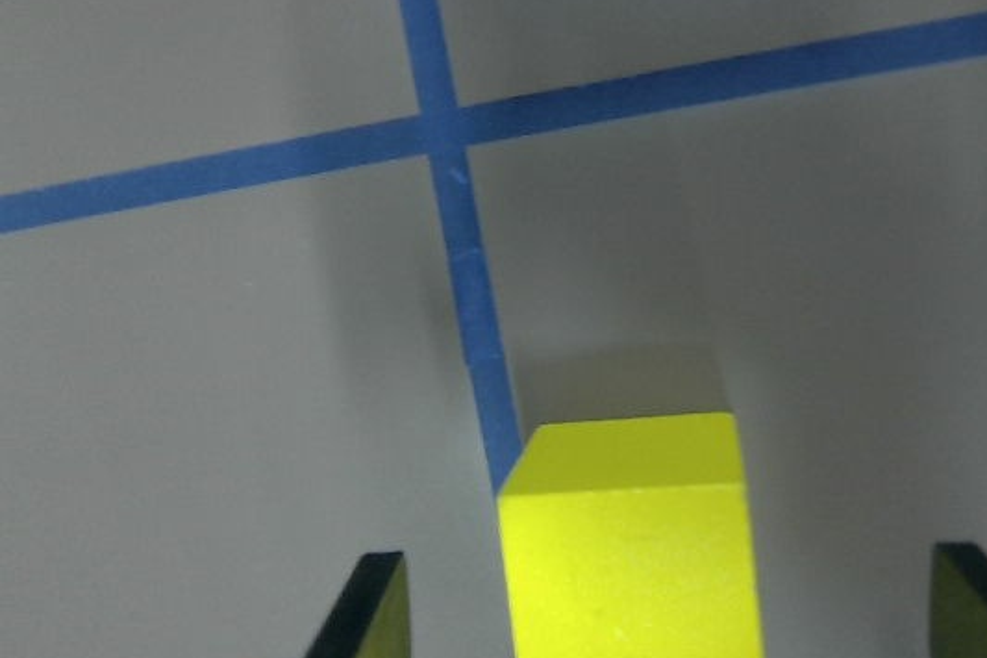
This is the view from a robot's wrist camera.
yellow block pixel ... <630, 571>
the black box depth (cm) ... not in view
